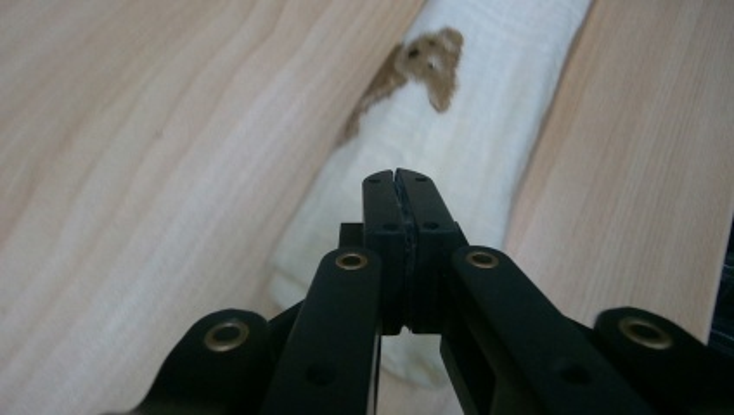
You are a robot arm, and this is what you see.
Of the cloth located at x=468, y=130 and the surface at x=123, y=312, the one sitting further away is the cloth located at x=468, y=130.
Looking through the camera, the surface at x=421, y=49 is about 17.5 cm away.
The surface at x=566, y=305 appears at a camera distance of 14.9 cm.
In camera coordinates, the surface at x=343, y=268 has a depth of 7.4 cm.
